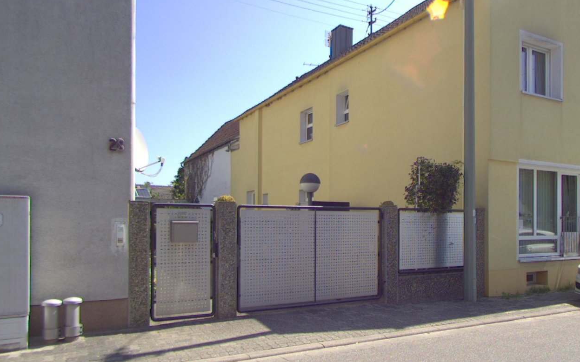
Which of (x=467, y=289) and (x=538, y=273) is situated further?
(x=538, y=273)

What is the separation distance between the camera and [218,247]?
6989 mm

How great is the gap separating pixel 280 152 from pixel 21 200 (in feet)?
45.7

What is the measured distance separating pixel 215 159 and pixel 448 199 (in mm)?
19435

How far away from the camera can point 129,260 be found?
640 cm

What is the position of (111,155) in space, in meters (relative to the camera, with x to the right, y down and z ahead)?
(-2.40, -0.32, 6.39)

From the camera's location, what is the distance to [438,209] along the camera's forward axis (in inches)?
356

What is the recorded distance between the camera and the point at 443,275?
9.07 metres

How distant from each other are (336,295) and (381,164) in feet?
18.8

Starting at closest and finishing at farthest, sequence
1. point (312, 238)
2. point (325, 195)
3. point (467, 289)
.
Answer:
point (312, 238), point (467, 289), point (325, 195)

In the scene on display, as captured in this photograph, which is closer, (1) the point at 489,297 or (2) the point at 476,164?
(1) the point at 489,297

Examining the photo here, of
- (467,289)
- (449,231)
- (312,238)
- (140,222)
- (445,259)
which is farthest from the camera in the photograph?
(449,231)

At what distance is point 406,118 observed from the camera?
12002 mm

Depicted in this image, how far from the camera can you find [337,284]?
798 cm

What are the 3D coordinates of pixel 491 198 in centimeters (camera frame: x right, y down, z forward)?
(440, 37, 973)

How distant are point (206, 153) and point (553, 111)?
21178mm

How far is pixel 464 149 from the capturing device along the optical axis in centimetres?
911

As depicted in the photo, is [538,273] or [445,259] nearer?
[445,259]

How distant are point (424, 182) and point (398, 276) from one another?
6.36ft

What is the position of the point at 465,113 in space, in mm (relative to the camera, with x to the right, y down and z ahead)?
(3556, -1324, 9184)

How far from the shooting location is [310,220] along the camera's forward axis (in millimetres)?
7759

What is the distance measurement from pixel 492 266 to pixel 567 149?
3.74m

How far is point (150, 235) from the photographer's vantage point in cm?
670
